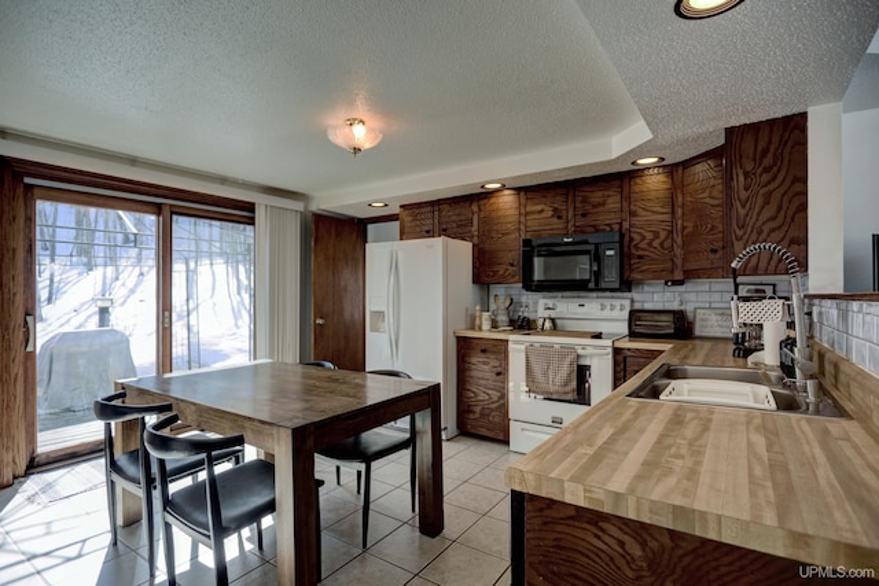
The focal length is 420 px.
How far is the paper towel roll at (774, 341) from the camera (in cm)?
184.4
